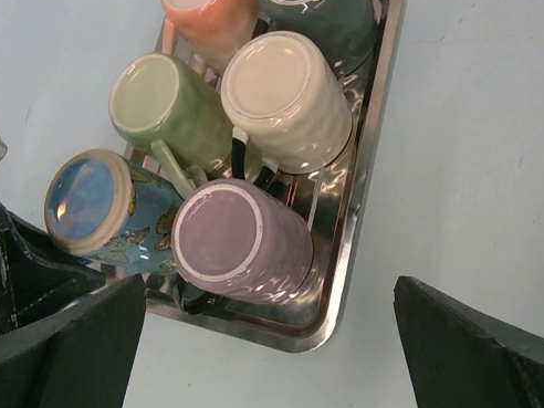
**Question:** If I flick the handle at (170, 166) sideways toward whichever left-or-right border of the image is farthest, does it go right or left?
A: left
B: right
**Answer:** B

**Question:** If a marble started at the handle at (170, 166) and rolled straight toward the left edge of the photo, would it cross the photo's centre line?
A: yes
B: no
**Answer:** B

